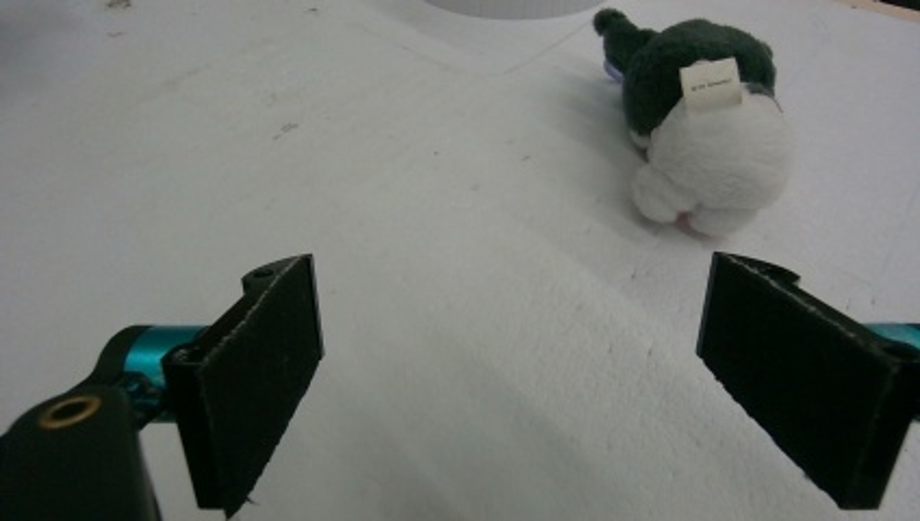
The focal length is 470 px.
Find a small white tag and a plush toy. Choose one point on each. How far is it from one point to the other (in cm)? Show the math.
Small white tag: pixel (710, 81), depth ≈ 16.3 cm
Plush toy: pixel (714, 176), depth ≈ 16.4 cm
Difference across the image ≈ 3.3 cm
Depth difference = 16.4 - 16.3 = 0.1 cm
Total distance = sqrt(difference across the image^2 + depth difference^2) = sqrt(3.3^2 + 0.1^2) = 3.3 cm
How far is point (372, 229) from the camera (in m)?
0.202
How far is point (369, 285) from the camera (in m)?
0.183
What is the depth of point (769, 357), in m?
0.082
